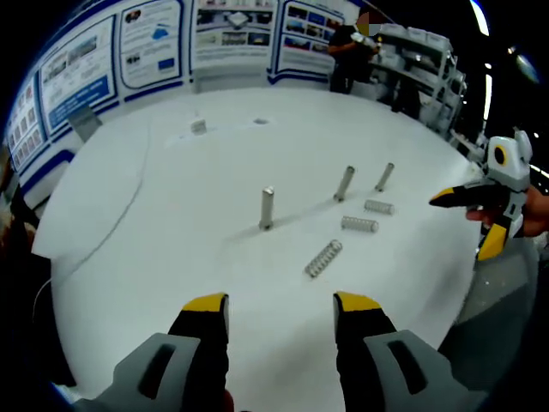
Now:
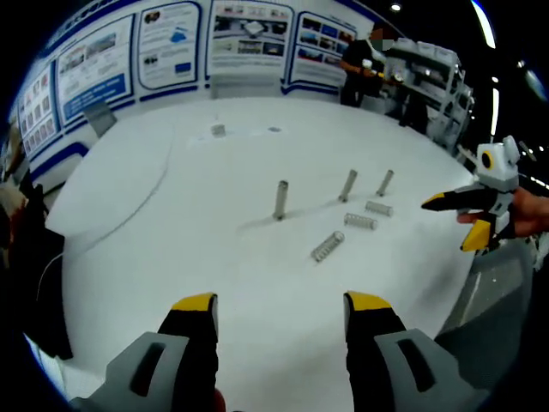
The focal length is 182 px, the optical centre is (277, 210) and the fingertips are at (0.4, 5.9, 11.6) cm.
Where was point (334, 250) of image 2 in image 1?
[331, 262]
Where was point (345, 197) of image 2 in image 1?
[341, 196]
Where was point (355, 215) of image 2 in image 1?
[353, 218]
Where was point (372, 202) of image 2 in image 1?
[372, 200]
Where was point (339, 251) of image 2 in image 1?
[337, 261]
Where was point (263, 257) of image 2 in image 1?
[250, 275]
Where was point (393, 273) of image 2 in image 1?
[396, 281]
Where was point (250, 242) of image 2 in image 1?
[235, 259]
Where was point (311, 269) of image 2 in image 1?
[306, 285]
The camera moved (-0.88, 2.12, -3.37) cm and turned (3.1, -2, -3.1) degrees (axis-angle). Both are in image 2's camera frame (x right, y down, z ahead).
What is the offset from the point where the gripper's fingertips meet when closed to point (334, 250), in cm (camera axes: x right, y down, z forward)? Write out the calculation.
In image 1: (331, 262)
Lens distortion: small
Corrected for the turn = (331, 262) rotated by (-3.1, 2, 3.1) degrees = (336, 277)
Parallax in y = 277 − 250 = 27 px
Pixels from centre = 277 − 210 = 67 px
Depth = (focal length × move down − pixels from centre × move ahead) ÷ parallax = (182 × 2.12 − 67 × (-3.37)) ÷ 27 = (385.84 − (-225.79)) ÷ 27 = 611.63 ÷ 27 = 22.7 cm
Right of the camera ≈ 7.4 cm
Down from the camera ≈ 5.2 cm
Offset = (right, down, depth) − fingertips = (7.4, 5.2, 22.7) − (0.4, 5.9, 11.6) = (7.0, -0.7, 11.1) cm
Between the fingers? no
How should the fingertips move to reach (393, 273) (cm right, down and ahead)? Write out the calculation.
In image 1: (396, 281)
Lens distortion: too large to triangulate
Depth ≈ 20.4 cm
Right of the camera ≈ 16.0 cm
Down from the camera ≈ 8.7 cm
Offset = (right, down, depth) − fingertips = (16.0, 8.7, 20.4) − (0.4, 5.9, 11.6) = (15.6, 2.8, 8.8) cm
Between the fingers? no
